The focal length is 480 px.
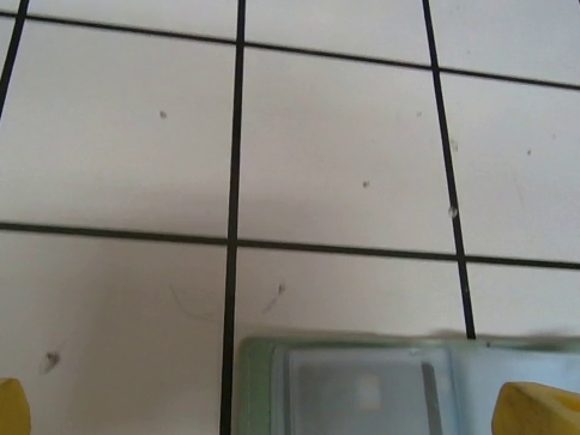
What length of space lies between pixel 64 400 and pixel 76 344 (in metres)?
0.019

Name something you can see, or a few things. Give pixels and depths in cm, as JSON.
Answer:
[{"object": "card holder", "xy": [352, 421], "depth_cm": 17.0}]

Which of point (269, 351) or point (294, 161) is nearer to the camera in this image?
point (269, 351)

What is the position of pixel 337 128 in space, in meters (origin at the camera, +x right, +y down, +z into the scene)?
(0.021, -0.040, 0.221)

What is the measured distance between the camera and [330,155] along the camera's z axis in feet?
0.704

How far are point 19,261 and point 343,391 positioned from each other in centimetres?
12.9

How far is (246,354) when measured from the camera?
0.174m

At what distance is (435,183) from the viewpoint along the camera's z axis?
222 mm

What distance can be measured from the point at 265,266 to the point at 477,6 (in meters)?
0.195

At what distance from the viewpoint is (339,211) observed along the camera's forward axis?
20.5cm

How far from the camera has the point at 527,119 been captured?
0.249m

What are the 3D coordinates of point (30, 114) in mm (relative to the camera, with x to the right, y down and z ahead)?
(-108, -43, 190)

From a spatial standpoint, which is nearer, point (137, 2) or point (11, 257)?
point (11, 257)

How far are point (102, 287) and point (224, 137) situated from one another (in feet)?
0.267

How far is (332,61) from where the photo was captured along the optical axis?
0.235 m

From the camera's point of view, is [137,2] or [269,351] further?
[137,2]

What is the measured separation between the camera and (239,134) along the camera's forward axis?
8.20 inches

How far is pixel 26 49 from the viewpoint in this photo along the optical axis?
0.657 feet
